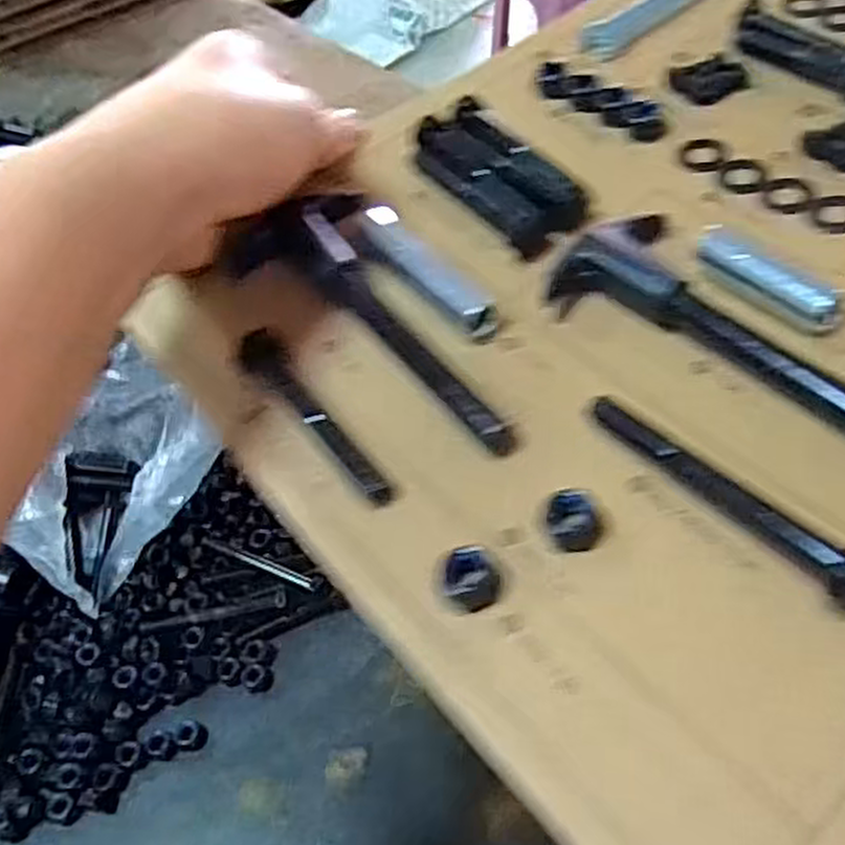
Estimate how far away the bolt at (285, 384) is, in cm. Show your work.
Endpoints: (246, 334), (376, 506)
Physical size ~ 6.9 cm
Size in the image = sqrt((376 - 246)**2 + (506 - 334)**2) = 216 px
Focal length ~ 830 px
Depth = focal length * physical size / size in the image = 830 * 6.9 / 216 = 26.5 cm
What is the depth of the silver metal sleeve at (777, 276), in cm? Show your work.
Endpoints: (697, 243), (841, 322)
Physical size ~ 5.3 cm
Size in the image = sqrt((841 - 697)**2 + (322 - 243)**2) = 164 px
Depth = focal length * physical size / size in the image = 830 * 5.3 / 164 = 26.8 cm
